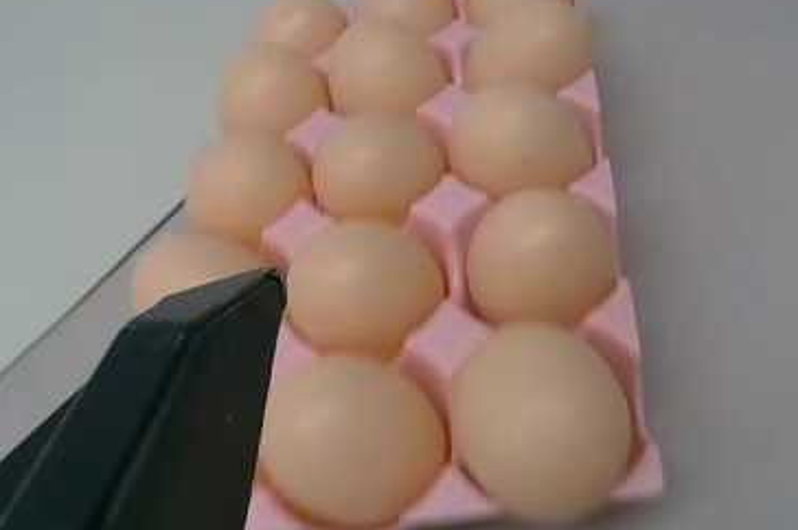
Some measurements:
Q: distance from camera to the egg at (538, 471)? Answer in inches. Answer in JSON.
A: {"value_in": 7.3}
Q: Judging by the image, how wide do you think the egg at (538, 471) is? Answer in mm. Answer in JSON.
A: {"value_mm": 44}
